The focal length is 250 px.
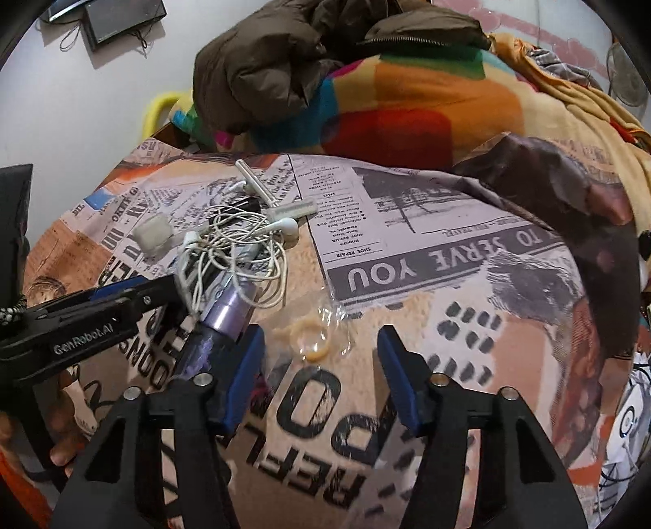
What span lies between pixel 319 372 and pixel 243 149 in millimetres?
411

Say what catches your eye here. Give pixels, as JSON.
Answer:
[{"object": "tangled white earphone cable", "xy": [240, 248]}, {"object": "clear crumpled plastic wrapper", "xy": [315, 337]}]

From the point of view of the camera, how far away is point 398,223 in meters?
0.176

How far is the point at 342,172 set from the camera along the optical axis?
8.71 inches

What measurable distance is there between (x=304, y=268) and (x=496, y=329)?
0.431 ft

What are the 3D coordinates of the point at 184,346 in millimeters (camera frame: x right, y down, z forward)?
(-77, 45, 126)

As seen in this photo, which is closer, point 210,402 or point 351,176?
point 210,402

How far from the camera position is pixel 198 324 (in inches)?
5.26

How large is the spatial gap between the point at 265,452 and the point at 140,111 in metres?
1.363

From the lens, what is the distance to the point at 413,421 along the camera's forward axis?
0.064 m

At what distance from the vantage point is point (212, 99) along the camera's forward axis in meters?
0.245

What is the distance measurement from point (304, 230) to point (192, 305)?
0.099 meters

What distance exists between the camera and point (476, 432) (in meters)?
0.091

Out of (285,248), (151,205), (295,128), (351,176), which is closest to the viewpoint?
(285,248)

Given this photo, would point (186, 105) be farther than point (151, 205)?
Yes

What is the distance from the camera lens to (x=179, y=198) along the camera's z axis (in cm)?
26.4

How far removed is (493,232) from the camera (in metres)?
0.157

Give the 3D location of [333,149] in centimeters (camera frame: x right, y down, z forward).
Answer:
(2.1, -16.1, 31.1)
